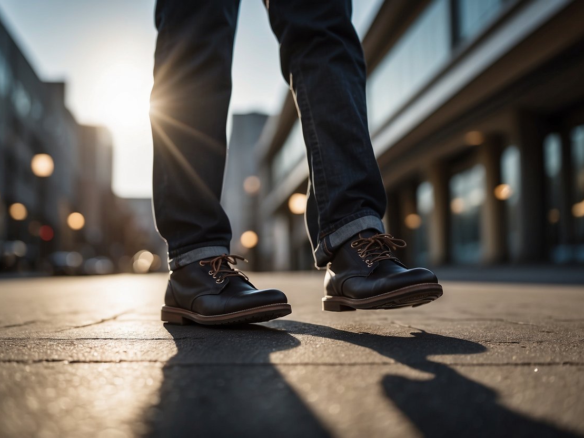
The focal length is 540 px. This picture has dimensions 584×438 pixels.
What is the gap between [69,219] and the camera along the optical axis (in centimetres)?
3011

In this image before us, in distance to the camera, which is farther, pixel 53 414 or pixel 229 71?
pixel 229 71

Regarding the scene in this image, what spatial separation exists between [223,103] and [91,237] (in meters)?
56.6

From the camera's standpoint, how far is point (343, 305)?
4.56 ft

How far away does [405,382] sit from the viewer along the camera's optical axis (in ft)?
2.26

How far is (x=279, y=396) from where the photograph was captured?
62cm

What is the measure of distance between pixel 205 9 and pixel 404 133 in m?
13.4

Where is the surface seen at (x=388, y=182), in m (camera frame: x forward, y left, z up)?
(20.09, -3.59, 1.36)

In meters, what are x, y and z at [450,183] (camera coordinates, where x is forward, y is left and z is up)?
(17.16, -5.01, 1.11)

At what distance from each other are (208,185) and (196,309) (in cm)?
35

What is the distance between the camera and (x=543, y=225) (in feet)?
40.8

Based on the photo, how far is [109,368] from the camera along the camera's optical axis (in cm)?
79

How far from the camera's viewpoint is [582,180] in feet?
39.0

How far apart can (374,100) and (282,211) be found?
17691 millimetres

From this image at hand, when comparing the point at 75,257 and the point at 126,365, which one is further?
the point at 75,257

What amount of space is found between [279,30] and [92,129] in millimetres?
59563

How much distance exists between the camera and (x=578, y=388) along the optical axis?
0.67m

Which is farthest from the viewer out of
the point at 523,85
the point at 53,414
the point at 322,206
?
the point at 523,85

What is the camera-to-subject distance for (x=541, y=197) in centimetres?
1252

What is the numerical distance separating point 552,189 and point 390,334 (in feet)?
41.9

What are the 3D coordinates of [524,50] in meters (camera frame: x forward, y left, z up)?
(9.33, -3.98, 2.88)

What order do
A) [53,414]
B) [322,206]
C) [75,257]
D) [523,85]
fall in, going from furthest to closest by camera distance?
1. [75,257]
2. [523,85]
3. [322,206]
4. [53,414]

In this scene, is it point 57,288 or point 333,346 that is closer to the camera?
point 333,346
